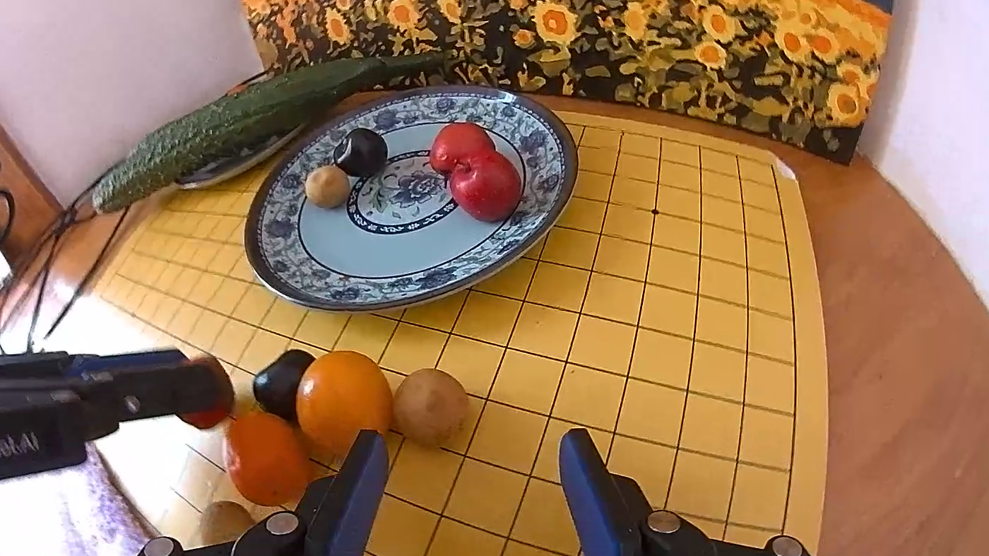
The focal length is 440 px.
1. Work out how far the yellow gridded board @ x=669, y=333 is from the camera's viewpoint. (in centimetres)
15.8 cm
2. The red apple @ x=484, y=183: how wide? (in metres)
0.031 m
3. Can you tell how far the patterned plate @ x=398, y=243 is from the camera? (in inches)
7.8 in
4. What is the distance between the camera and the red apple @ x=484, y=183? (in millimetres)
176 mm
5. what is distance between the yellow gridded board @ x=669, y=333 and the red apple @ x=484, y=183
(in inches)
3.8 in
